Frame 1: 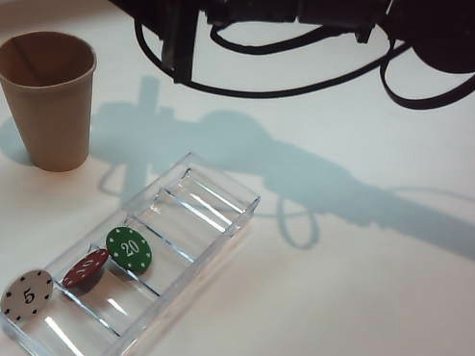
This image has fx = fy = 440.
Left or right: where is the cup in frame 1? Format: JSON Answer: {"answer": "left"}
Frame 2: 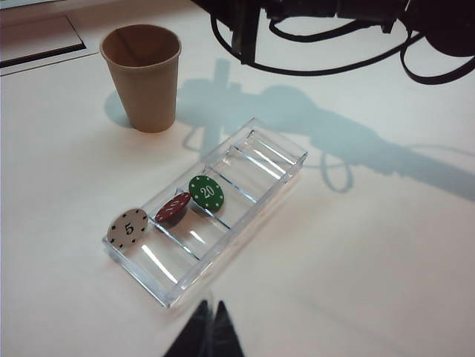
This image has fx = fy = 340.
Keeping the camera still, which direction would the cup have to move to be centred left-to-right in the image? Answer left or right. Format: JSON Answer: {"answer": "right"}
